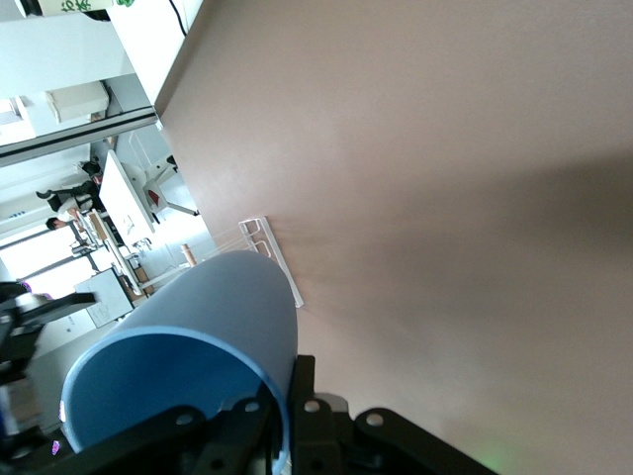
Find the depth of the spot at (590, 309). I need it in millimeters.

374 millimetres.

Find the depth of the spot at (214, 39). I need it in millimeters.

705 millimetres.

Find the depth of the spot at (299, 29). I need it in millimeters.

520 millimetres.

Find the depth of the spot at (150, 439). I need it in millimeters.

100 millimetres.

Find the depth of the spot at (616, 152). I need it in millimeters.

302 millimetres.

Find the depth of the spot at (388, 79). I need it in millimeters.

442 millimetres.

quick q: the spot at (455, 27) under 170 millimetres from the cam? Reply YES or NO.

NO

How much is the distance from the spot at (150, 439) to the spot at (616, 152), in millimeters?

367 millimetres

